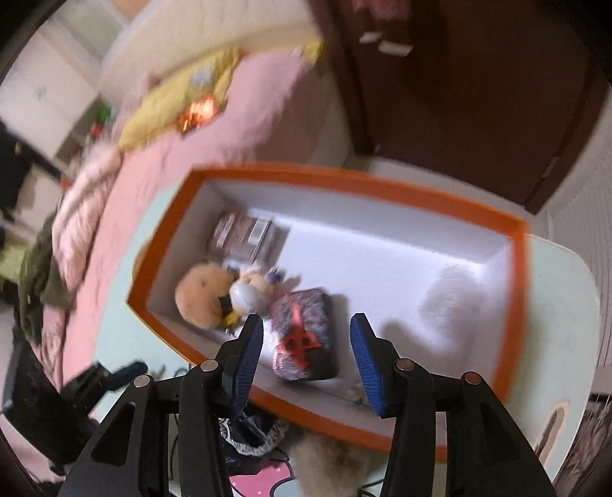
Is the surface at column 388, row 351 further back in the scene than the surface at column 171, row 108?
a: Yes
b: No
b
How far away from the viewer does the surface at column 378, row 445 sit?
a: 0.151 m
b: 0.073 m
b
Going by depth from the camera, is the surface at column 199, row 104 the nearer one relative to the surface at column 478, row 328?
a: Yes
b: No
b
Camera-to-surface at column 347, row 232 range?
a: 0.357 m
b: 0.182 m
b
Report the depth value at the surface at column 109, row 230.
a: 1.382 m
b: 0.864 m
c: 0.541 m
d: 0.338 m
c
